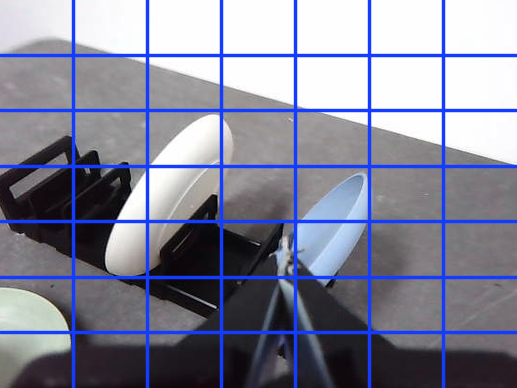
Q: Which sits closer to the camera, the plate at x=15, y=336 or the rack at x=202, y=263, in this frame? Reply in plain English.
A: Pretty sure it's the plate.
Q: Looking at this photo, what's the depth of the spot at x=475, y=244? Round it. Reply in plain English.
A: Depth: 57cm.
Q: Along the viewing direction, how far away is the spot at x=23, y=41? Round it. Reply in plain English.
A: Approximately 108cm.
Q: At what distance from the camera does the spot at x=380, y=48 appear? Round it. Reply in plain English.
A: Around 71cm.
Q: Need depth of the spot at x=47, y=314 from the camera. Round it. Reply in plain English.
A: The depth is 46cm.
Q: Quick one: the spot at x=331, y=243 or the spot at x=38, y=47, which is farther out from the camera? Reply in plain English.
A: It would be the spot at x=38, y=47.
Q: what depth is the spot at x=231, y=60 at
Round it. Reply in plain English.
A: Depth: 86cm.
